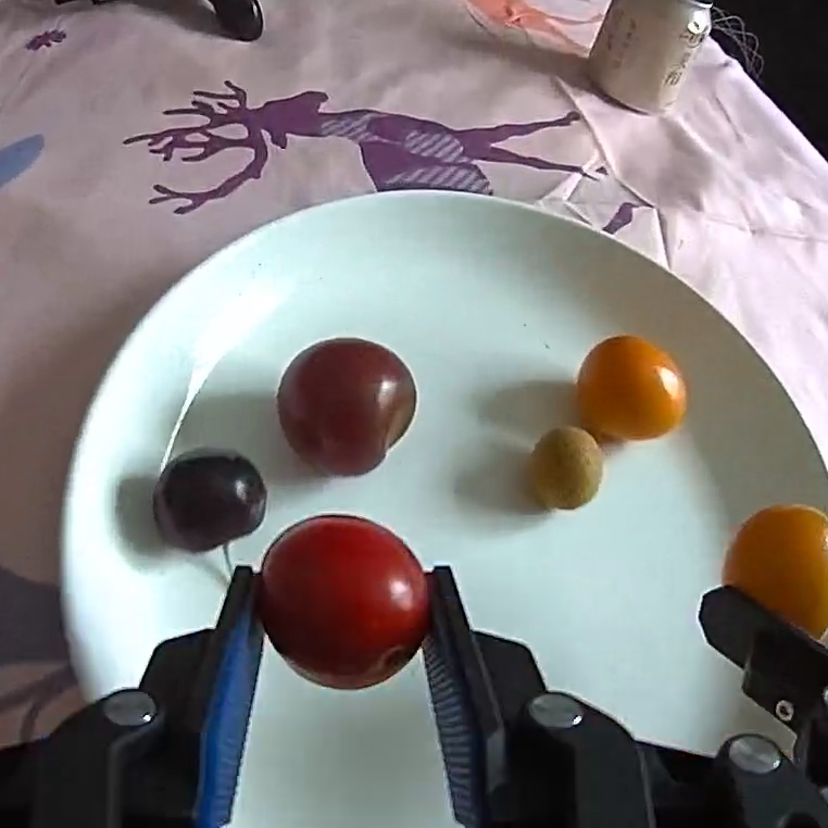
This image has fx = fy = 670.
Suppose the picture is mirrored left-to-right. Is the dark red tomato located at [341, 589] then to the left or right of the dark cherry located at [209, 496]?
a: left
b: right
a
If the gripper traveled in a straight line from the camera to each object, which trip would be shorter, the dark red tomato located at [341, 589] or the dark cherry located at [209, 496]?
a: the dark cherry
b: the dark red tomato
b
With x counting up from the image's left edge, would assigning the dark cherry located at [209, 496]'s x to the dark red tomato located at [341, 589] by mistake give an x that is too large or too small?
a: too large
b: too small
b
